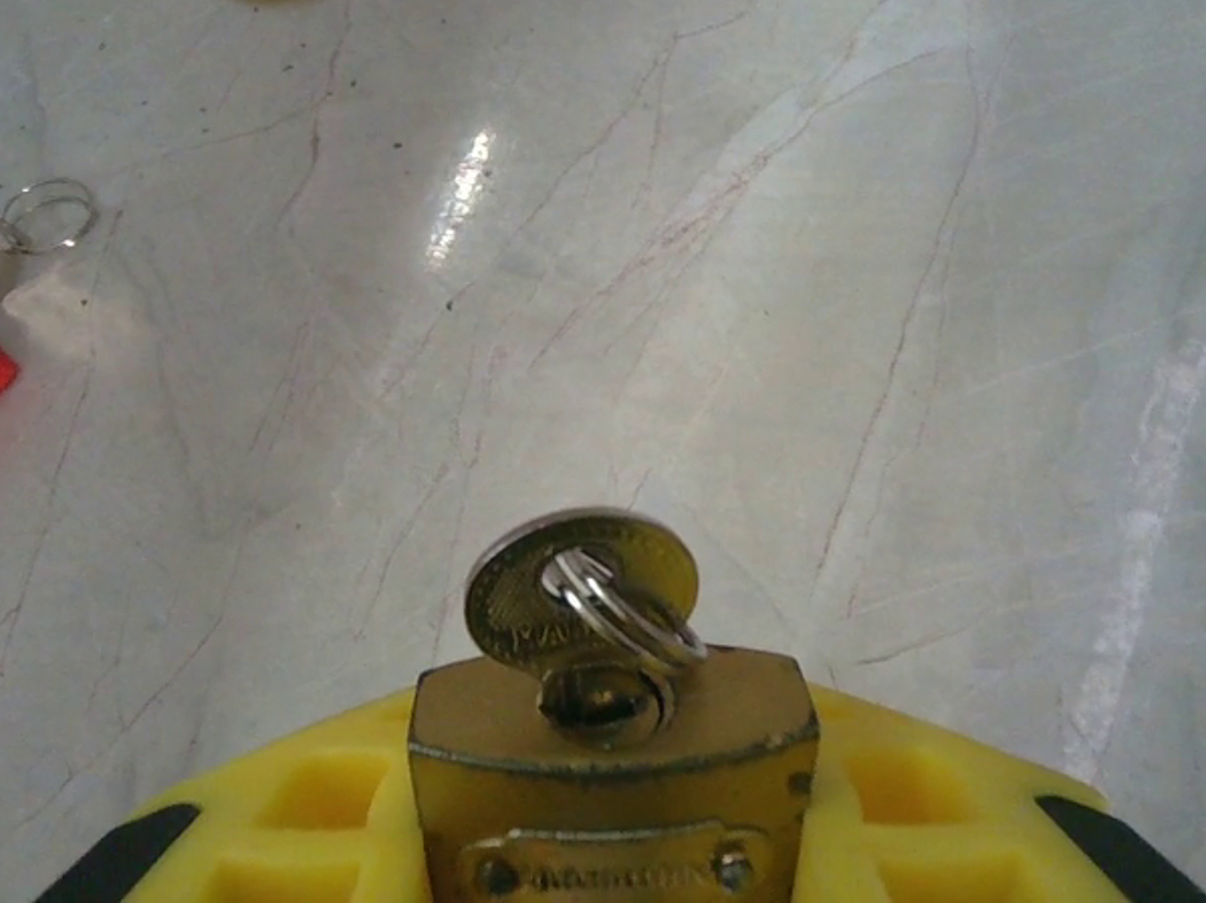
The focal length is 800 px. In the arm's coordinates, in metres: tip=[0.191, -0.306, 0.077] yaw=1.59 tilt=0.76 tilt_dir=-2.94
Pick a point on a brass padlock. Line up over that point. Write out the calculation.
Brass padlock: pixel (614, 793)
Spot straight below the gripper: (612, 721)
Offset right in the picture ≈ 0.007 m
Offset up in the picture ≈ -0.002 m
Picture right, in the arm's axes = (cos(yaw), sin(yaw)) = (cos(1.59), sin(1.59)) = (-0.019, 1.000)
Picture up, in the arm's axes = (-sin(yaw), cos(yaw)) = (-1.000, -0.019)
Move = offset right × picture right + offset up × picture up = 0.007 × (-0.019, 1.000) + (-0.002) × (-1.000, -0.019) = (0.002, 0.007) m
Target = tip + move = (0.191, -0.306) + (0.002, 0.007) = (0.193, -0.299) m
Length of the move = √(0.002² + 0.007²) = 0.007 m
Already lined up (within 0.02 m)? 0.007 < 0.02, so yes
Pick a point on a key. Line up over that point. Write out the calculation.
Key: pixel (521, 591)
Spot straight below the gripper: (612, 721)
Offset right in the picture ≈ -0.001 m
Offset up in the picture ≈ 0.012 m
Picture right, in the arm's axes = (cos(yaw), sin(yaw)) = (cos(1.59), sin(1.59)) = (-0.019, 1.000)
Picture up, in the arm's axes = (-sin(yaw), cos(yaw)) = (-1.000, -0.019)
Move = offset right × picture right + offset up × picture up = -0.001 × (-0.019, 1.000) + 0.012 × (-1.000, -0.019) = (-0.012, -0.001) m
Target = tip + move = (0.191, -0.306) + (-0.012, -0.001) = (0.179, -0.307) m
Length of the move = √((-0.012)² + (-0.001)²) = 0.012 m
Already lined up (within 0.02 m)? 0.012 < 0.02, so yes
